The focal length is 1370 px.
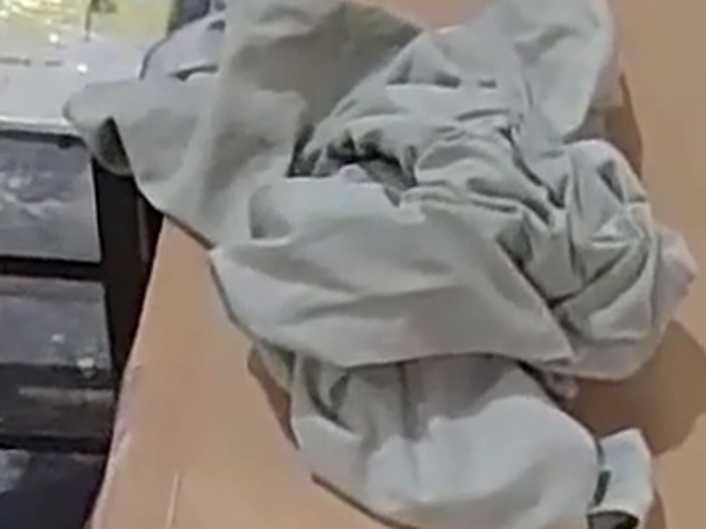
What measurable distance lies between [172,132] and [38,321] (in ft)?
2.498

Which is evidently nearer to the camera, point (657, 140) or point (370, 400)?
point (370, 400)

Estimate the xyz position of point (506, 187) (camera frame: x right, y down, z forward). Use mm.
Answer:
(53, -26, 472)

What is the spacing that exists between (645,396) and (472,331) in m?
0.095

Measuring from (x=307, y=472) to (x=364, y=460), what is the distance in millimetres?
23

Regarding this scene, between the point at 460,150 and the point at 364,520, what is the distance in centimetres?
13.3

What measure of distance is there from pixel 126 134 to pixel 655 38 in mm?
285

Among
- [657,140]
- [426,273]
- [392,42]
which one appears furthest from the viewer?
[657,140]

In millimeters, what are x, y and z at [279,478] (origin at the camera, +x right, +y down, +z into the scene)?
(-26, 76, 488)

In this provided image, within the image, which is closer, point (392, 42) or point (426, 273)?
point (426, 273)

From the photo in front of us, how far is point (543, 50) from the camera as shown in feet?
1.888

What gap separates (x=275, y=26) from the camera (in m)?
0.553

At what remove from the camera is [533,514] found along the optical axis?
0.466 m

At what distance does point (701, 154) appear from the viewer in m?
0.711

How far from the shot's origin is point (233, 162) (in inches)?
21.50

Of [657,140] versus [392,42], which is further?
[657,140]

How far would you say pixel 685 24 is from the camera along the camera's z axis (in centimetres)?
68.2

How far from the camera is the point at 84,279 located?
122.0 cm

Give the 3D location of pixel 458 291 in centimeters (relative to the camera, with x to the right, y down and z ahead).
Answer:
(3.4, 0.9, 44.5)

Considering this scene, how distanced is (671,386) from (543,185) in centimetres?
9.8

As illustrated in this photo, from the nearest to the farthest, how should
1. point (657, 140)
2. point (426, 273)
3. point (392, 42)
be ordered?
point (426, 273) → point (392, 42) → point (657, 140)

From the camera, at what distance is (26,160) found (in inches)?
55.48

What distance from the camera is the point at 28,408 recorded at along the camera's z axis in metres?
1.254
